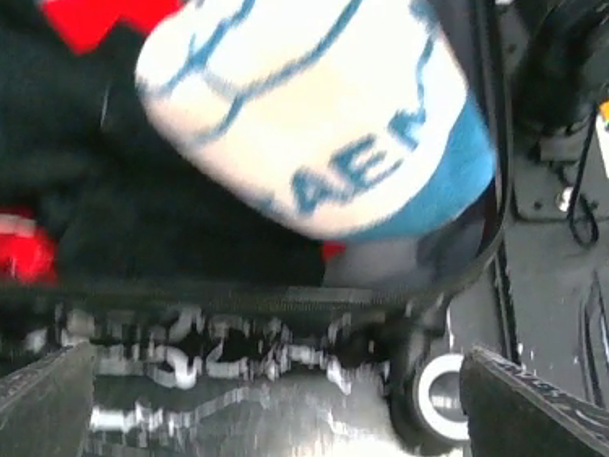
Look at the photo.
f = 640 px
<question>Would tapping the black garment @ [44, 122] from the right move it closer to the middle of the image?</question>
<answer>No</answer>
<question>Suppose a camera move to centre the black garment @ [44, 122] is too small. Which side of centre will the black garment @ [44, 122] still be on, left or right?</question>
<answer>Left</answer>
